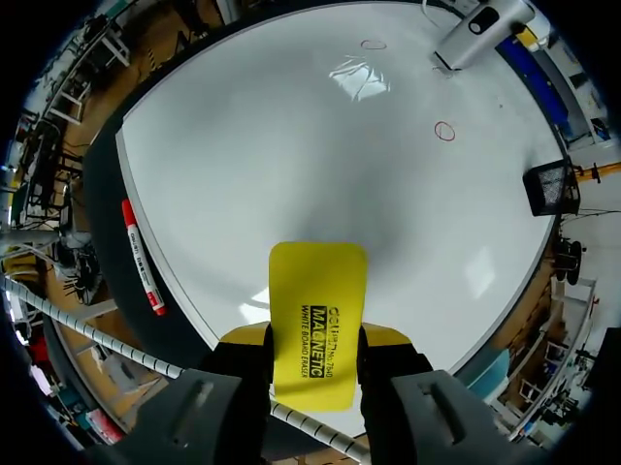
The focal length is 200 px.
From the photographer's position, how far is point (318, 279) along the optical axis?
94 mm

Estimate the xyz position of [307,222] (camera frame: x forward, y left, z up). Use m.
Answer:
(0.178, 0.007, 0.013)

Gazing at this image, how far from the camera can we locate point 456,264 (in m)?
0.182

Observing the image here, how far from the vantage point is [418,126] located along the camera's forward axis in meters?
0.182

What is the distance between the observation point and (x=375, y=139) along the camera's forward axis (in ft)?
0.592

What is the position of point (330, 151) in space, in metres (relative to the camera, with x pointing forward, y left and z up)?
(0.179, -0.014, 0.080)

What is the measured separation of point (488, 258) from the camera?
7.25 inches

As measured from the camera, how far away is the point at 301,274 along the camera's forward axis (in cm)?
9.5

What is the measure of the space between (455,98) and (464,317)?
291mm

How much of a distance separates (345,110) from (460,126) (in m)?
0.155

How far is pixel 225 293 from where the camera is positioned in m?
0.175

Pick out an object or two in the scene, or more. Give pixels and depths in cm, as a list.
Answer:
- yellow eraser [317,292]: 9.3 cm

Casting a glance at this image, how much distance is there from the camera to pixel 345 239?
7.06 inches

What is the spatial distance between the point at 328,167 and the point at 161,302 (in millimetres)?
230

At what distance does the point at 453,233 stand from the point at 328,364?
0.181 metres

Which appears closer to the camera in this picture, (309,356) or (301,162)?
(309,356)
